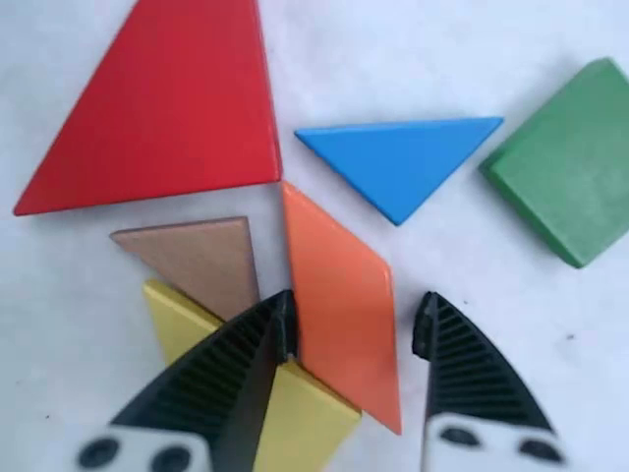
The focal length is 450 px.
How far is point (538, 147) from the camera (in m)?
0.102
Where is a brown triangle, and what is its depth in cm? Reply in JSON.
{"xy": [201, 262], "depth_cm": 11.6}
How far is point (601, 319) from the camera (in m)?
0.125
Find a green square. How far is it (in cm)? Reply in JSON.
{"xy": [570, 162], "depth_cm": 10.2}
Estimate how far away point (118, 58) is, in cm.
10.7
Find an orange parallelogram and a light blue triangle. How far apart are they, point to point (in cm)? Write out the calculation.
Orange parallelogram: at (339, 275), depth ≈ 11.8 cm
Light blue triangle: at (398, 162), depth ≈ 10.6 cm
Offset in the image plane ≈ 3.1 cm
Depth offset = 11.8 - 10.6 = 1.2 cm
Distance = sqrt(offset in the image plane^2 + depth offset^2) = sqrt(3.1^2 + 1.2^2) = 3.3 cm
